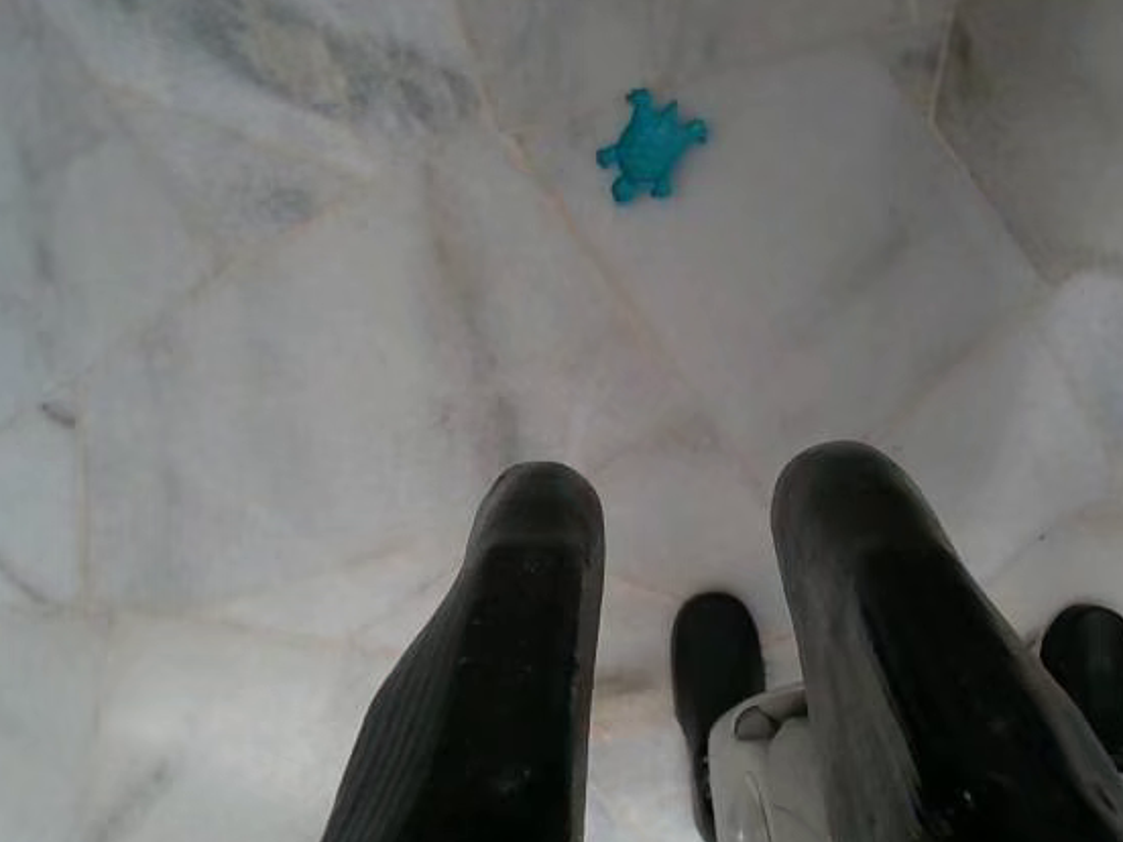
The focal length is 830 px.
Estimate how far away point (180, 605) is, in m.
0.671
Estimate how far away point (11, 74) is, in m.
0.699
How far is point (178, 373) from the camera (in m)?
0.682
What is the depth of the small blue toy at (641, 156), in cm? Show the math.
Actual span ≈ 9.3 cm
Edge pixels: (614, 198), (677, 102)
Apparent span = √((677 - 614)² + (198 - 102)²) = 115 px
Distance = focal length · actual span / apparent span = 830 · 9.3 / 115 = 67.1 cm
